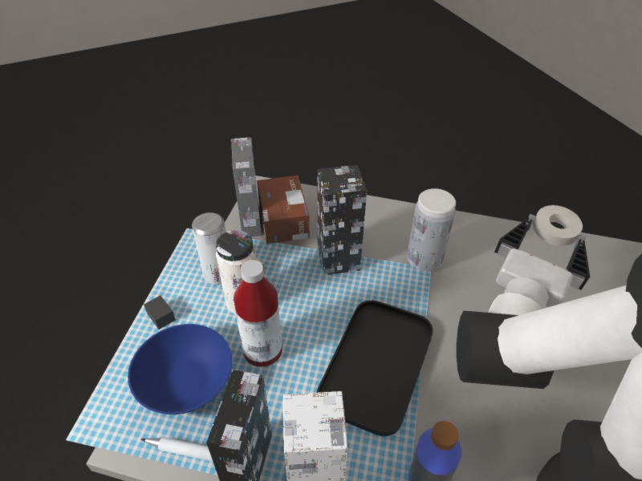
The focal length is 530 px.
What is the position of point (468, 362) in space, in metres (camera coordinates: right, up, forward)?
(0.189, -0.157, 0.681)

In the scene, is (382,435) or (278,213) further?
(278,213)

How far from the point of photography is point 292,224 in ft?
3.29

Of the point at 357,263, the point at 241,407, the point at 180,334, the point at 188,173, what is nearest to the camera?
the point at 241,407

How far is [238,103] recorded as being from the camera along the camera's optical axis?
2842mm

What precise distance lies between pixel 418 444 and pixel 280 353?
277mm

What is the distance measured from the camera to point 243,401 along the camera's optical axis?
2.025ft

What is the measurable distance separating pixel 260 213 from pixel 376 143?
1.61 metres

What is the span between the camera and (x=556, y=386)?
0.82 m

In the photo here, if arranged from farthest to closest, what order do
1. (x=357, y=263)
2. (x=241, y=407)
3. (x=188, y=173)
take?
(x=188, y=173), (x=357, y=263), (x=241, y=407)

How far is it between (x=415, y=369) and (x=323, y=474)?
0.947 feet

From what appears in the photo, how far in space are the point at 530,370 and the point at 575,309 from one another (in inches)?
4.59

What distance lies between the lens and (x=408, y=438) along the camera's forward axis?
29.76 inches

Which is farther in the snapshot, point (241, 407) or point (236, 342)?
point (236, 342)

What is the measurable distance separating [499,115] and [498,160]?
0.40 meters

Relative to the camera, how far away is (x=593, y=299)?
0.56 m

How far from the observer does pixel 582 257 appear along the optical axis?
2.646ft

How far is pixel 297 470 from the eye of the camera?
576mm

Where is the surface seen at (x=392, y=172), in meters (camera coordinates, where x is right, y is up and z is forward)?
(0.327, 0.309, 2.426)

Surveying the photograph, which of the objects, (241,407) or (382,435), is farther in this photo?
(382,435)

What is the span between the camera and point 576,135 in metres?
2.64

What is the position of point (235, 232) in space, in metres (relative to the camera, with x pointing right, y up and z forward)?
(-0.134, 0.013, 0.833)

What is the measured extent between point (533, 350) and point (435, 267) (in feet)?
1.17
